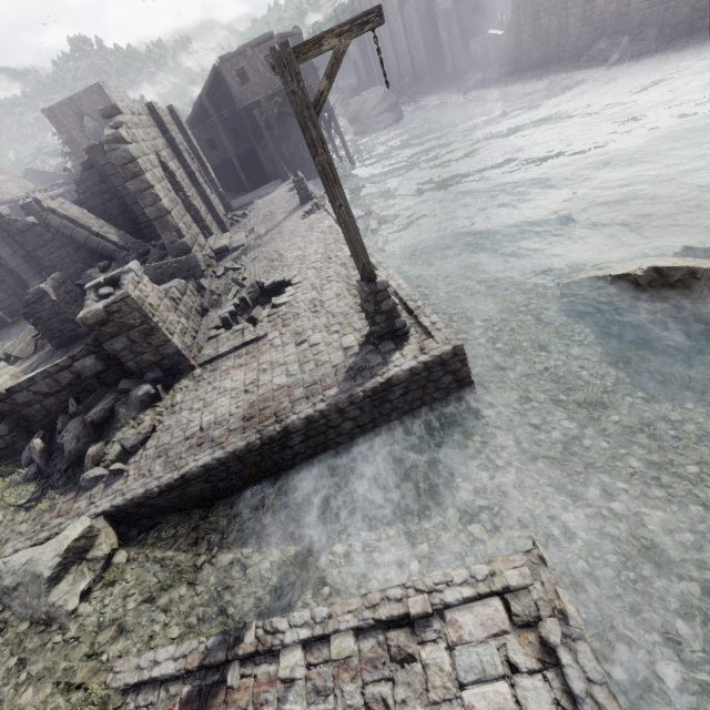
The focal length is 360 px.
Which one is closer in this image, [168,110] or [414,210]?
[414,210]

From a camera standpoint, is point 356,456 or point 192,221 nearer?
point 356,456

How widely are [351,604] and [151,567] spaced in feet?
12.0

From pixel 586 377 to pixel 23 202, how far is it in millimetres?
30300

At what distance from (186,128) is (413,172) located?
14566 mm

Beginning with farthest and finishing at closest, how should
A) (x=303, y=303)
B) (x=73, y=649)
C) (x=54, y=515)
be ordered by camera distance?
1. (x=303, y=303)
2. (x=54, y=515)
3. (x=73, y=649)

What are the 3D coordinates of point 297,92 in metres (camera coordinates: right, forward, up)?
(-0.78, 4.85, 3.59)

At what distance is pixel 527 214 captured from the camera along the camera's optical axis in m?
13.5

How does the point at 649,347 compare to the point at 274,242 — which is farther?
the point at 274,242

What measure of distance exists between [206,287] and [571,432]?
11692 millimetres

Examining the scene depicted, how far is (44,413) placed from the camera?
913cm

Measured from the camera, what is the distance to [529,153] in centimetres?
1877

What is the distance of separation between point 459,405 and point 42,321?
14112 mm

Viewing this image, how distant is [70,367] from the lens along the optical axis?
8.65 m

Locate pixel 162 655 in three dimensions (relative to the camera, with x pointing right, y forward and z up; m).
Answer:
(-2.52, 4.65, -3.93)

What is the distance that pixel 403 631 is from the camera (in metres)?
3.99

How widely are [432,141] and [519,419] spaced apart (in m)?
29.4

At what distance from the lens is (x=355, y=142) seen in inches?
1646

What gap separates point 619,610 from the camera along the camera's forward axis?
432 centimetres

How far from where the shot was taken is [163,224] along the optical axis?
13.4 m

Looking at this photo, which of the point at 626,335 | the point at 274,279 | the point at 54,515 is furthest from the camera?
the point at 274,279

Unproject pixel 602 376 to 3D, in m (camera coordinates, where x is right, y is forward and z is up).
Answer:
(4.85, 6.95, -0.42)

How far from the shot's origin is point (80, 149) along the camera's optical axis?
33.9 meters
